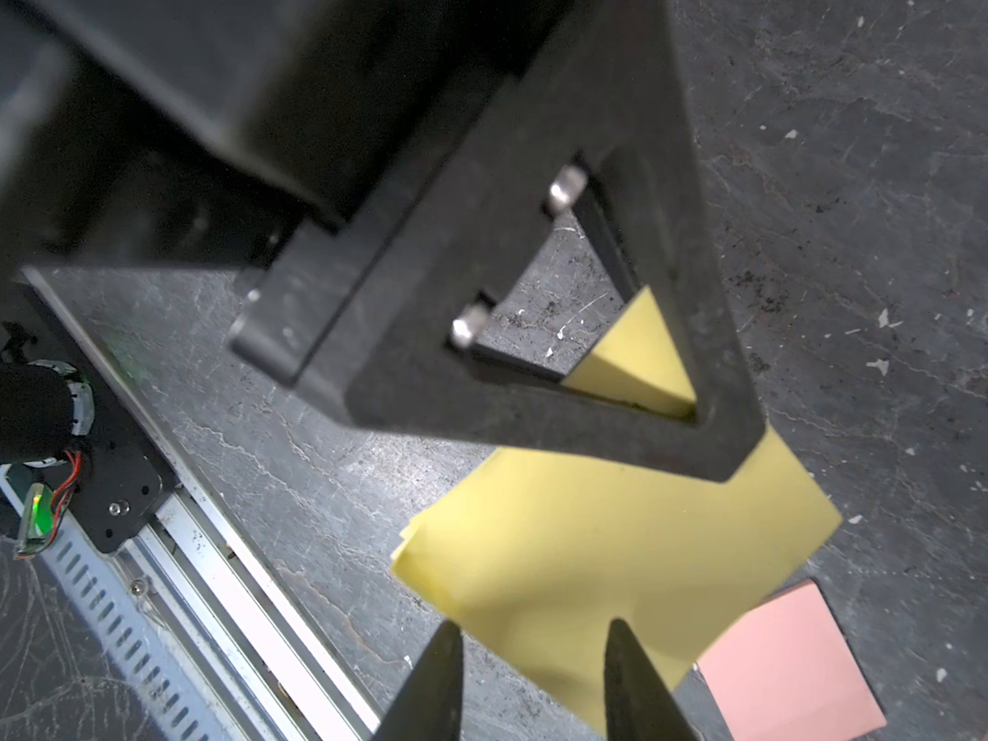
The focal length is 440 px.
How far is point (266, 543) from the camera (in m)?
0.295
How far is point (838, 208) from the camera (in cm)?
24.8
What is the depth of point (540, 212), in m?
0.056
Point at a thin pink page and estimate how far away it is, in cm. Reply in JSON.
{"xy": [780, 670], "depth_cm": 24.4}
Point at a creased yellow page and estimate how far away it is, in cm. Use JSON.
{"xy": [560, 543], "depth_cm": 9.2}
